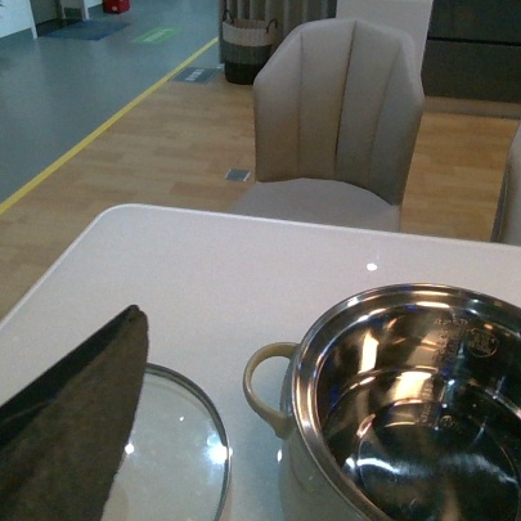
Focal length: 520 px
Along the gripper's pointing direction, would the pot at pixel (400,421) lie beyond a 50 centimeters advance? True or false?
false
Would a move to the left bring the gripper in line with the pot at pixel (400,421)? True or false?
false
